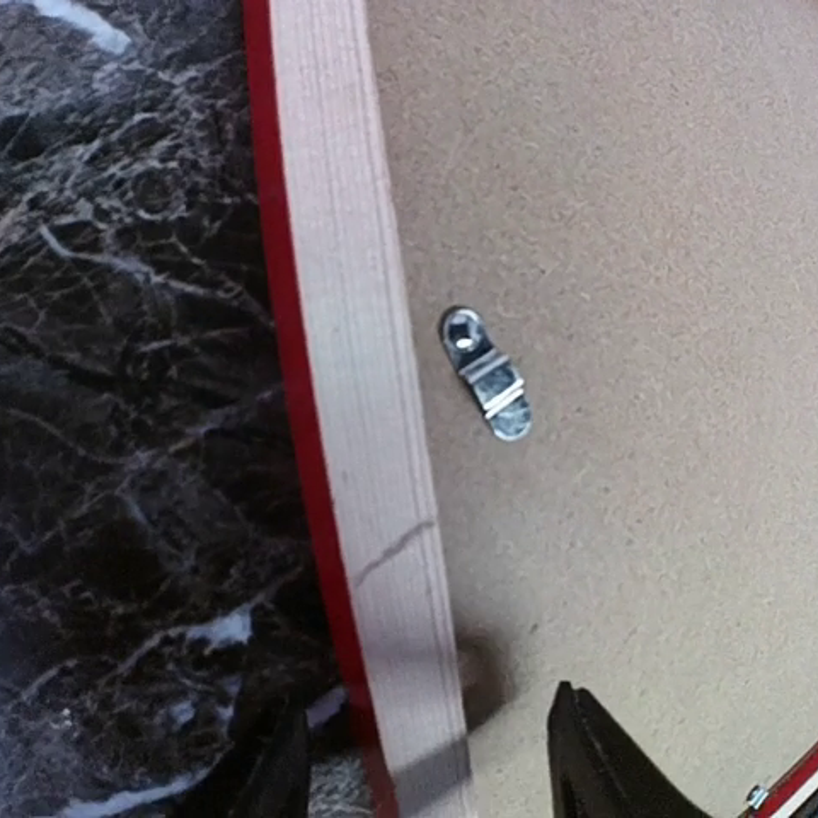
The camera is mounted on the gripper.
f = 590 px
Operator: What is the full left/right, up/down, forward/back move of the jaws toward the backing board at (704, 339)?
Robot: 0.065 metres to the right, 0.051 metres up and 0.060 metres forward
